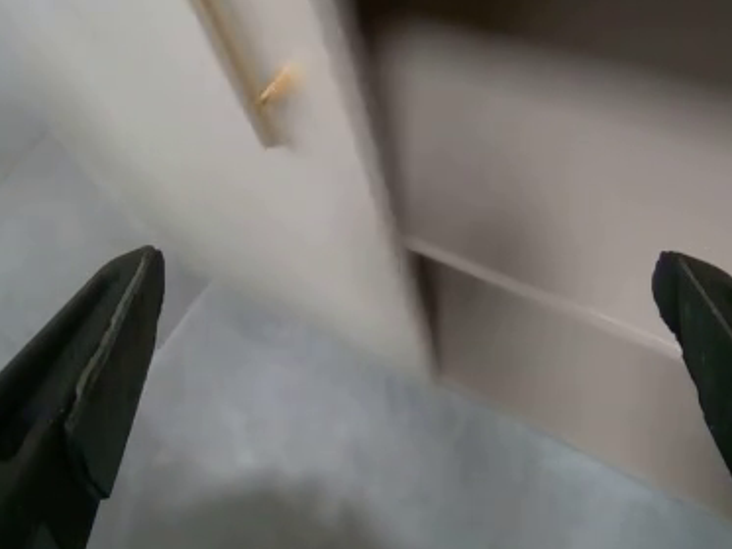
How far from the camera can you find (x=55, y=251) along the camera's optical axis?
76.3 cm

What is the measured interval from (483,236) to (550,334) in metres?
0.270

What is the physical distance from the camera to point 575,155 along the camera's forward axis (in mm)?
494

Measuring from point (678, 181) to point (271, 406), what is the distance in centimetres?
62.9

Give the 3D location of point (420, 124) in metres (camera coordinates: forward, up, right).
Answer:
(0.532, 0.123, 0.045)

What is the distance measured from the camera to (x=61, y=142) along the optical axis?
0.719 m

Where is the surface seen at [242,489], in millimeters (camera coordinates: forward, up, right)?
(865, -291, -167)

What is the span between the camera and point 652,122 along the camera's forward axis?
49.7cm

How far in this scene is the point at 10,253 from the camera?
0.714 meters

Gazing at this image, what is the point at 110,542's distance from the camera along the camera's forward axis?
864 millimetres

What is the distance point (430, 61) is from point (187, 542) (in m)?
0.677

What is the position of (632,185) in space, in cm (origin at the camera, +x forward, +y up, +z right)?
(47.4, 6.6, 19.6)

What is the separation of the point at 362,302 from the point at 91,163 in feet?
1.172

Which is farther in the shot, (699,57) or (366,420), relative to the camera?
(366,420)

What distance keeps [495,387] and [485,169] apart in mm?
291

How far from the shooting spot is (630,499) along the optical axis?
774 millimetres

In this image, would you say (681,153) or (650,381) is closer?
(681,153)

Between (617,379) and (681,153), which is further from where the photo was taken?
(617,379)

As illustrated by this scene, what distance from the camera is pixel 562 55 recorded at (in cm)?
53.9

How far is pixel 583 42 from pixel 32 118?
55.2cm

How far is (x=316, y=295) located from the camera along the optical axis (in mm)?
700
